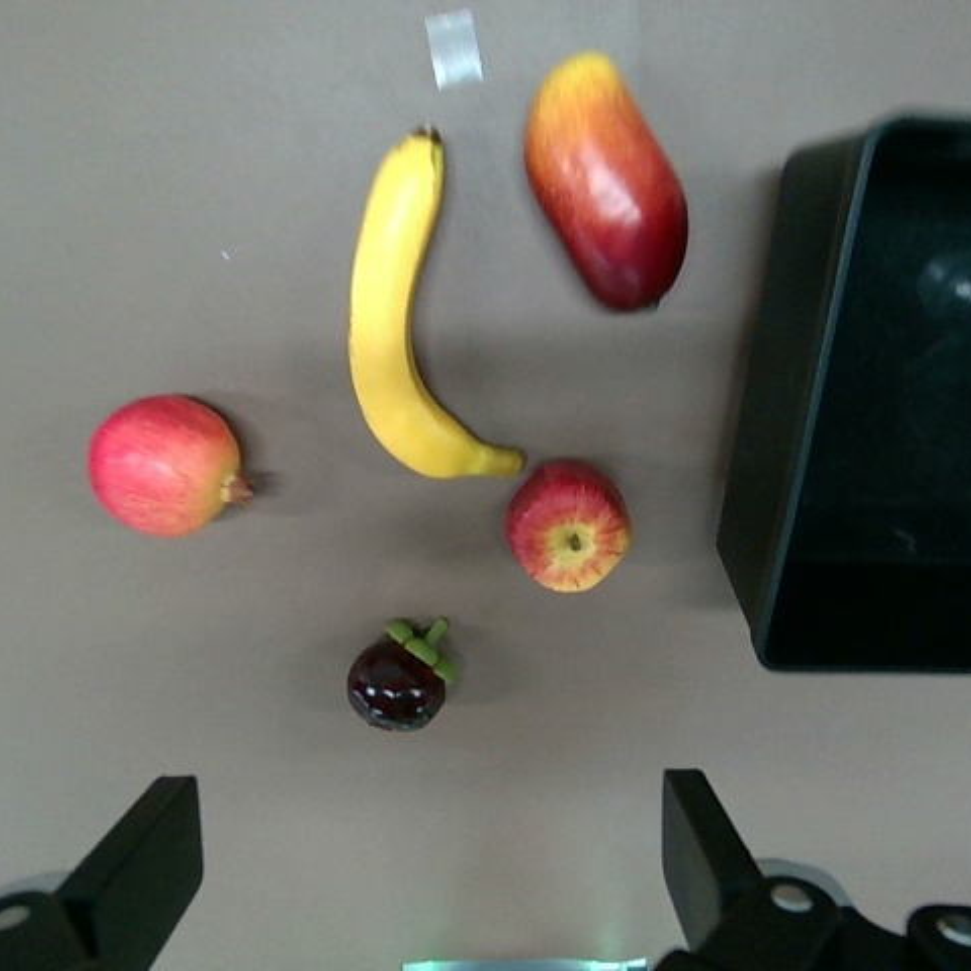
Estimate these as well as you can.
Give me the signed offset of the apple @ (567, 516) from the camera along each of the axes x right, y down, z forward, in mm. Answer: (43, 12, 417)
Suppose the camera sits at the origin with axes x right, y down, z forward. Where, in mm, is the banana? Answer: (-41, -38, 428)
